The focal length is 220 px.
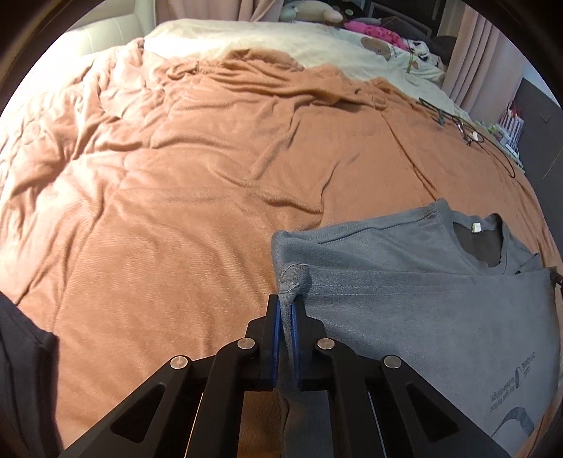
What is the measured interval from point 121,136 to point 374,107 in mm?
456

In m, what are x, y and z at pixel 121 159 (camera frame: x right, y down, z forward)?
(-0.238, -0.123, 0.235)

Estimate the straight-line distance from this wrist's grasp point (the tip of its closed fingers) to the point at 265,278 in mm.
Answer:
37

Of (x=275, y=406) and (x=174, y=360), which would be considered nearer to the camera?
(x=174, y=360)

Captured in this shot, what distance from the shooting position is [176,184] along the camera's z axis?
0.213 m

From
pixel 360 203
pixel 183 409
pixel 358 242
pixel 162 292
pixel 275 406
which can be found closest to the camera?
pixel 183 409

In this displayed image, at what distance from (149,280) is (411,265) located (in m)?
0.233

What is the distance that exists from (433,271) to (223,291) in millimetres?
195

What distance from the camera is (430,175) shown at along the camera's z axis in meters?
0.269

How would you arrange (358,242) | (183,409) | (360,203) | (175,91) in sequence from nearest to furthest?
1. (183,409)
2. (358,242)
3. (360,203)
4. (175,91)

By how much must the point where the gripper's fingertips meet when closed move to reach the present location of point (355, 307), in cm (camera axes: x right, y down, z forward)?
(5.5, 1.4, 2.1)

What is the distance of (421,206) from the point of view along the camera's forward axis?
0.235 meters

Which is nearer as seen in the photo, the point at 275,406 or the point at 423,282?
the point at 275,406

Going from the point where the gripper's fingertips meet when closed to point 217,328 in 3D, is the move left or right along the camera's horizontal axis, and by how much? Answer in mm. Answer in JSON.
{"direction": "left", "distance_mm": 46}

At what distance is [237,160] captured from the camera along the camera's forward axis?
23.9 centimetres

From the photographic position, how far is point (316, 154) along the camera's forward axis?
0.844ft

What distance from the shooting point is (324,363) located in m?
0.071

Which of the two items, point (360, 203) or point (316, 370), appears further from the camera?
point (360, 203)

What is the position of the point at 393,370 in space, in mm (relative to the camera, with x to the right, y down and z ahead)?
(39, 45, 60)

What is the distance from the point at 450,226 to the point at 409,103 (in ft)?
1.306

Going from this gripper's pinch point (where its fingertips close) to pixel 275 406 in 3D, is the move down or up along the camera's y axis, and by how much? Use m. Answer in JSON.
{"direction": "down", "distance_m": 0.073}

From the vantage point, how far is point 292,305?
4.34 inches

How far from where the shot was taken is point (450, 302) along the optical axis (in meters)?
0.157

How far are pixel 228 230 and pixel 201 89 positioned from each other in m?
0.343

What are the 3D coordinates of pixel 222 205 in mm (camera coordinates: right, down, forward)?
(-58, -36, 200)

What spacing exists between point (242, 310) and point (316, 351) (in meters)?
0.086

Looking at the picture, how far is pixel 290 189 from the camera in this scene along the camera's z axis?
21.9 cm
